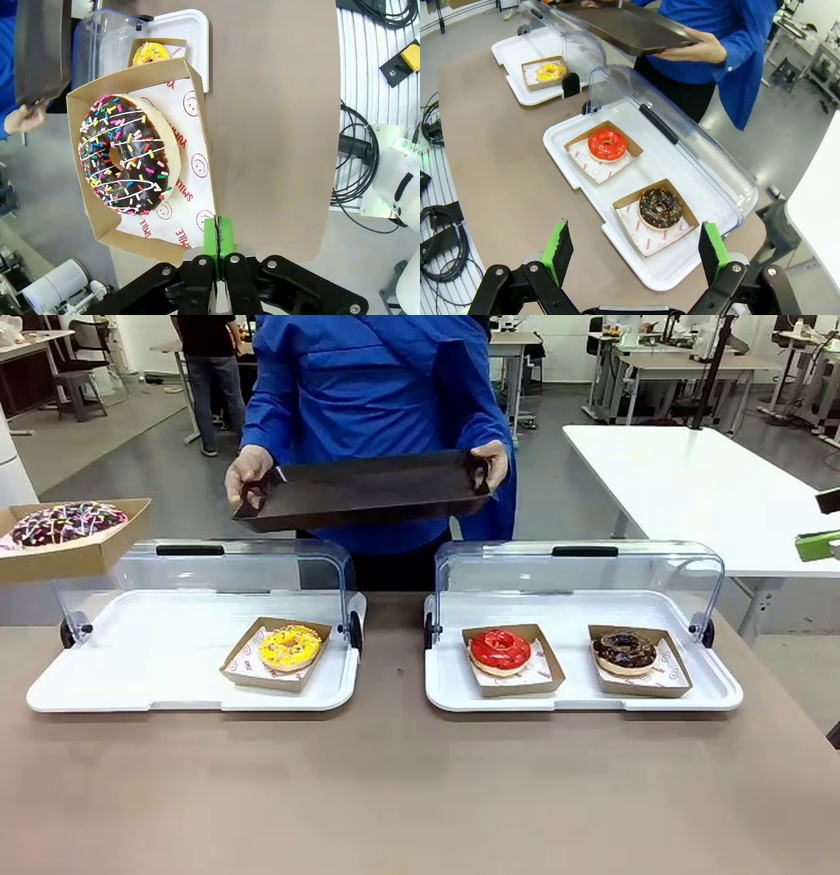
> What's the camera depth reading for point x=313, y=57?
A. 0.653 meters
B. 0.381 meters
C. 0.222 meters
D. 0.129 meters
B
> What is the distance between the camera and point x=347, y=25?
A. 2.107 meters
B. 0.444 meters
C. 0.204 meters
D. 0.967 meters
B
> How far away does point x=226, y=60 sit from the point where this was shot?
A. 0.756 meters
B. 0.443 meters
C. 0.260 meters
B
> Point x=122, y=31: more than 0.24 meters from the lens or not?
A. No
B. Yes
B
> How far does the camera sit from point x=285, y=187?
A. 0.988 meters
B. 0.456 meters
B
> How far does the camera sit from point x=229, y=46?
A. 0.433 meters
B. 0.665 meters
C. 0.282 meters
A
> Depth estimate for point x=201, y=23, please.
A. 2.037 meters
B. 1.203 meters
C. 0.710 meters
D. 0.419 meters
D
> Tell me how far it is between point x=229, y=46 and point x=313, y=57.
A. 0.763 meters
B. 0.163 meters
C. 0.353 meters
B
